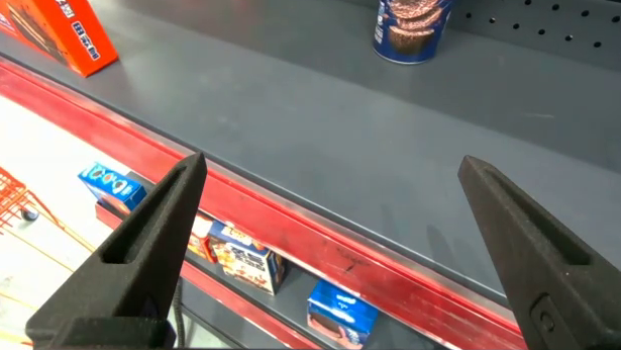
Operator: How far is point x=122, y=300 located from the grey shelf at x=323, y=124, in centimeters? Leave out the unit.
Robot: 22.5
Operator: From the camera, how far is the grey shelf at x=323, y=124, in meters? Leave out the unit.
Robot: 0.277
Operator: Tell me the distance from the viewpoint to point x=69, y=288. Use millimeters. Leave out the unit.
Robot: 69
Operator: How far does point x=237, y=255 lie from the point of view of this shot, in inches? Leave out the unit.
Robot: 19.0
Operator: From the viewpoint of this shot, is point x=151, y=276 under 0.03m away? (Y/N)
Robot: N
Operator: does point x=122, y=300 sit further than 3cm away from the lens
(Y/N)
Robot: Y
